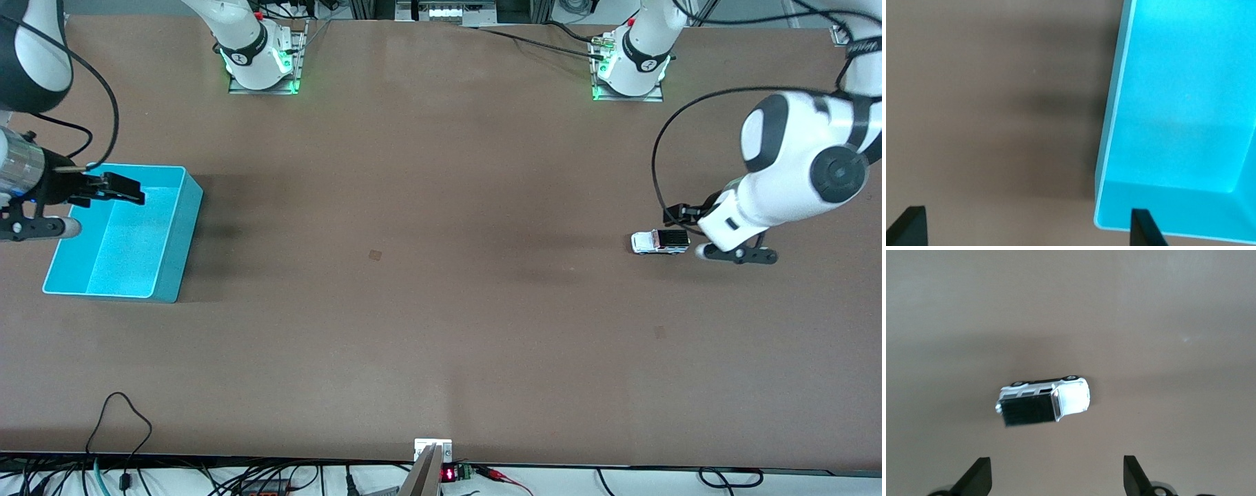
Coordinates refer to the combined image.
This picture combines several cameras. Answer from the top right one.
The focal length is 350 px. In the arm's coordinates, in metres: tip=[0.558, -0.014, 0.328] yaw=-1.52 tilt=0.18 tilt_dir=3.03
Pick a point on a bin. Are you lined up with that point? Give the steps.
Bin: pixel (1205, 143)
Spot straight below the gripper: (1051, 64)
Error right in the picture ≈ 0.226 m
Error up in the picture ≈ -0.120 m
Picture right, in the arm's axes = (cos(yaw), sin(yaw)) = (cos(-1.52), sin(-1.52)) = (0.051, -0.999)
Picture up, in the arm's axes = (-sin(yaw), cos(yaw)) = (0.999, 0.051)
Move = error right · picture right + error up · picture up = 0.226 · (0.051, -0.999) + (-0.120) · (0.999, 0.051) = (-0.108, -0.232) m
Target = tip + move = (0.558, -0.014) + (-0.108, -0.232) = (0.450, -0.246) m
Length of the move = √((-0.108)² + (-0.232)²) = 0.256 m
Lined up (within 0.02 m)? 0.256 ≥ 0.02, so no
